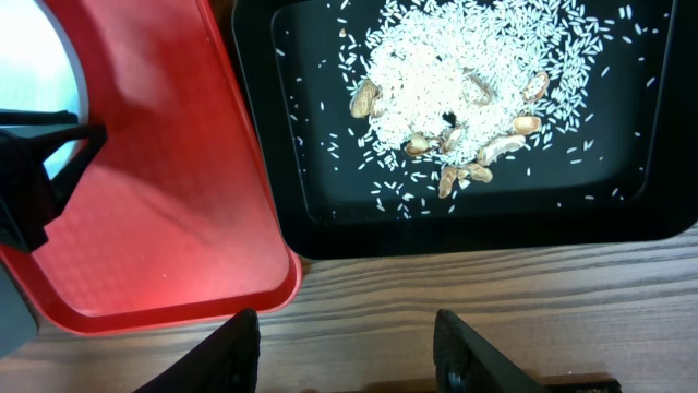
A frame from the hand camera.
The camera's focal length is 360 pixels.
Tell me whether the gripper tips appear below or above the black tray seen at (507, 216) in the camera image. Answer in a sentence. The gripper tips appear below the black tray seen at (507, 216) in the camera image.
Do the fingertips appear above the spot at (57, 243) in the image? No.
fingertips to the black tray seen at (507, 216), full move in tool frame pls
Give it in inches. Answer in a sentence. In the end effector's own frame, reaching the black tray seen at (507, 216) takes a move of 4.8 inches to the right, 2.1 inches down and 6.4 inches forward.
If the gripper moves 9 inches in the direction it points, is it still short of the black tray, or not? no
